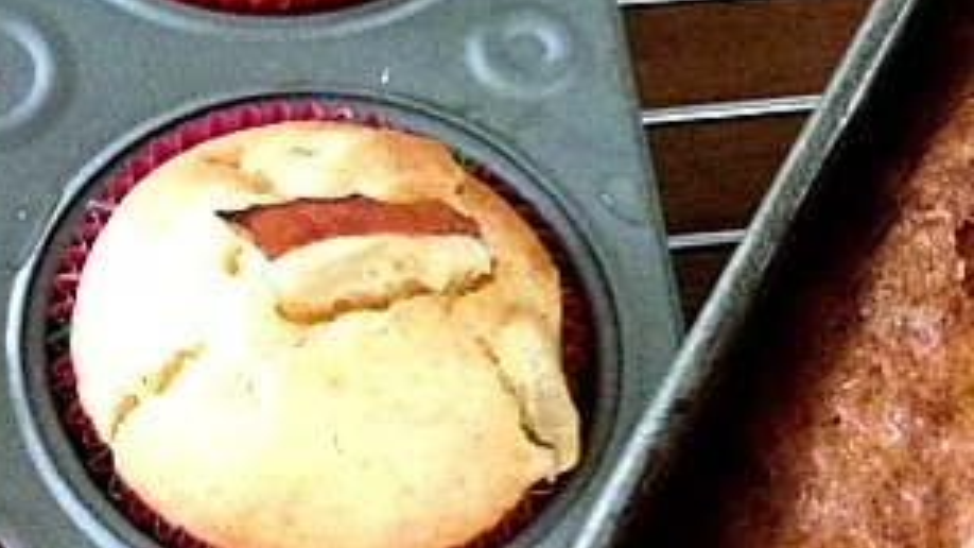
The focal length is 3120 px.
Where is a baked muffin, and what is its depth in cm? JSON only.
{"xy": [326, 352], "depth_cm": 38.0}
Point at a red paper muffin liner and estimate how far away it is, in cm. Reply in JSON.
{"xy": [179, 533], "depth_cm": 38.0}
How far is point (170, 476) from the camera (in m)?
0.378
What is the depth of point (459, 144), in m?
0.406
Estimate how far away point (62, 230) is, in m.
0.399
